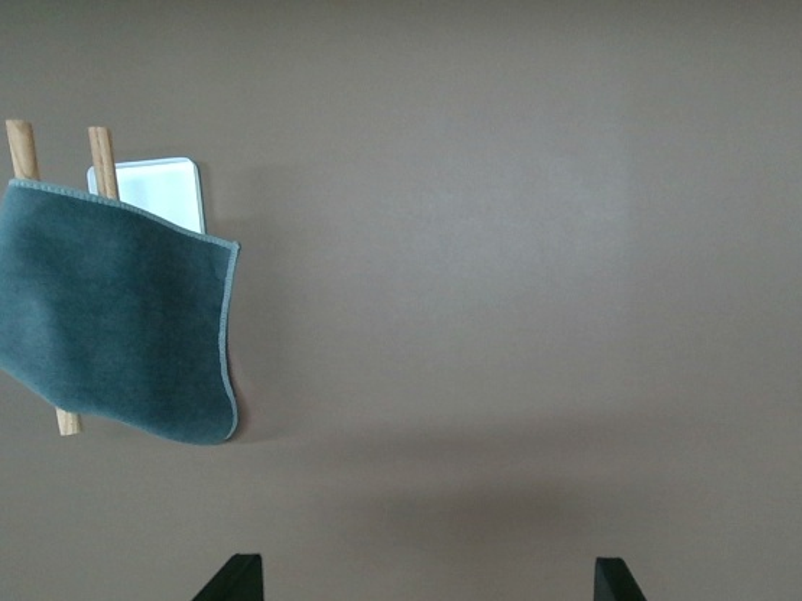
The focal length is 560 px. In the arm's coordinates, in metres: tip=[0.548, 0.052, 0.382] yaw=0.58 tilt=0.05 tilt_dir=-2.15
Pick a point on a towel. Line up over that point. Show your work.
Towel: at (117, 295)
Where the gripper would land: (476, 373)
Gap right in the picture ≈ -0.287 m
Gap up in the picture ≈ 0.083 m
Picture right, in the arm's axes = (cos(yaw), sin(yaw)) = (cos(0.58), sin(0.58)) = (0.836, 0.548)
Picture up, in the arm's axes = (-sin(yaw), cos(yaw)) = (-0.548, 0.836)
Move = gap right · picture right + gap up · picture up = -0.287 · (0.836, 0.548) + 0.083 · (-0.548, 0.836) = (-0.285, -0.088) m
Target = tip + move = (0.548, 0.052) + (-0.285, -0.088) = (0.263, -0.036) m
Distance to move = √((-0.285)² + (-0.088)²) = 0.298 m
Lined up before the move (within 0.02 m)? 0.298 ≥ 0.02, so no
